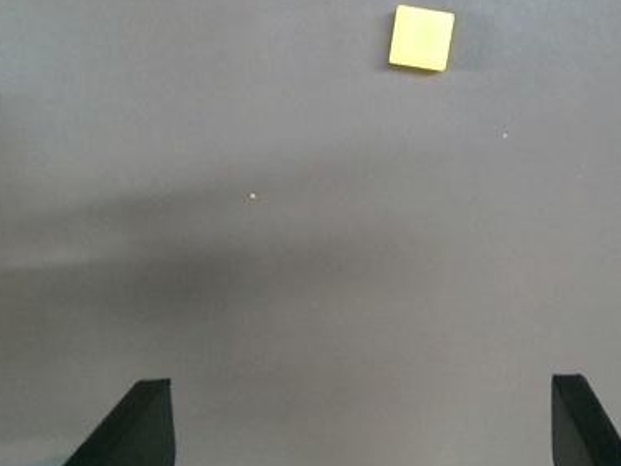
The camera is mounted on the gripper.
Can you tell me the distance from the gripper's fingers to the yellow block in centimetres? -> About 41.1 centimeters.
